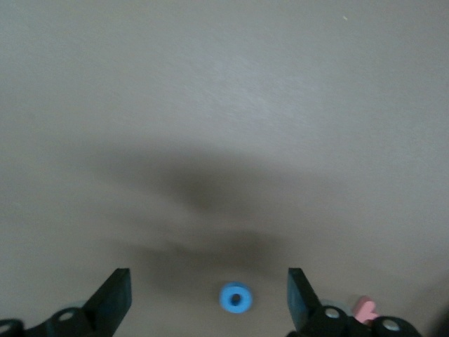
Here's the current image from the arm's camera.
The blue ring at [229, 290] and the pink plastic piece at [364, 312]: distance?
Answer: Approximately 11.4 cm.
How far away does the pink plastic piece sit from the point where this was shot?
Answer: Approximately 22.6 cm.
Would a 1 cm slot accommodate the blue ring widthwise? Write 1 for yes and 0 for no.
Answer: 0
